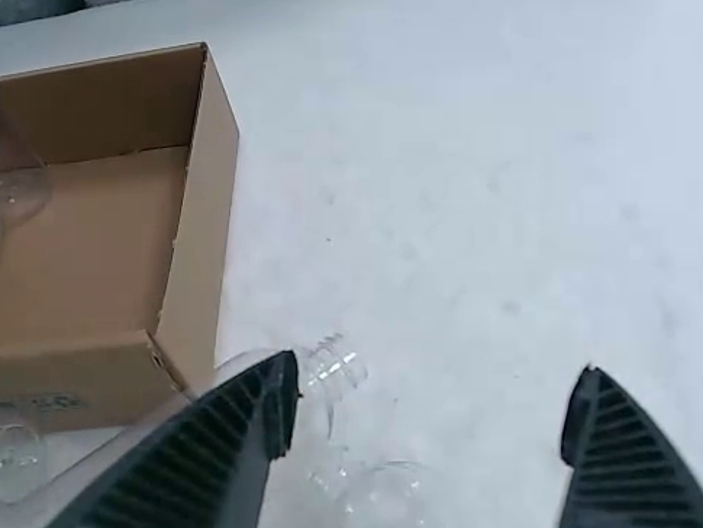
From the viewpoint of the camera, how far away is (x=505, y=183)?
0.905ft

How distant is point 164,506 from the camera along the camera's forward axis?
0.093 meters

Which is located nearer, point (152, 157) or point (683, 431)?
point (683, 431)

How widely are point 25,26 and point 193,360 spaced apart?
322 mm

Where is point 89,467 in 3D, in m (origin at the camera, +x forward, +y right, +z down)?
(0.227, -0.092, 0.071)

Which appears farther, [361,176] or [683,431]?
[361,176]

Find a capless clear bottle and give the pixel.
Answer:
[364,480]

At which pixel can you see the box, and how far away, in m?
(205,213), 0.255 m

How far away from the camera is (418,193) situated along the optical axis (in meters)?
0.280

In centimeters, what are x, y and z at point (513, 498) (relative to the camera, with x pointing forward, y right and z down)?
(20.2, 4.9, 7.1)

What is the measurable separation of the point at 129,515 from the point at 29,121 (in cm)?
26.2

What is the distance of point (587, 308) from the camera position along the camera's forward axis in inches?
9.31

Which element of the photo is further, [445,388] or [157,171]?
[157,171]

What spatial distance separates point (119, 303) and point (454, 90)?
0.593ft

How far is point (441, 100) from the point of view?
1.023 feet

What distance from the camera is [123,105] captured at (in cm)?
29.9

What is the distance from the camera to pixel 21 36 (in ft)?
1.379

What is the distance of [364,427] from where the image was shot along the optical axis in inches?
8.73
